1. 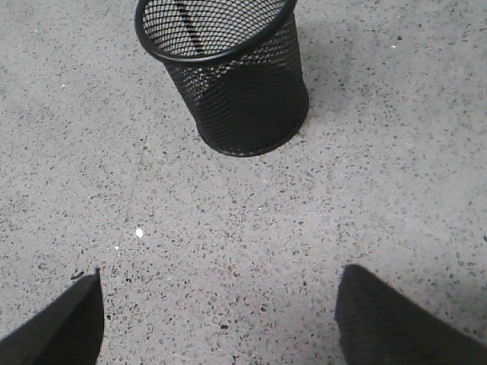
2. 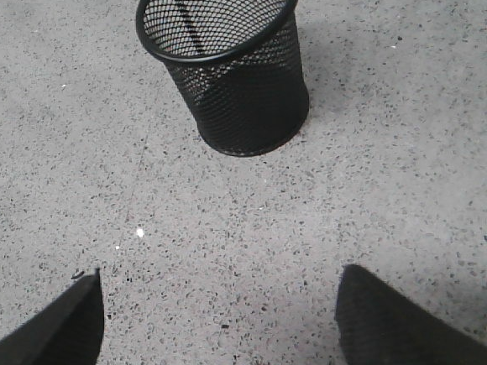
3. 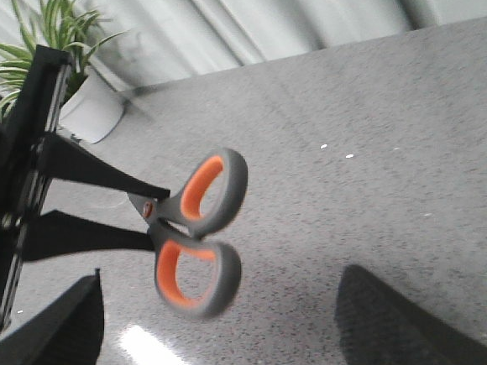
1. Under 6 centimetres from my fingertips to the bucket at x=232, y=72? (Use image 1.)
No
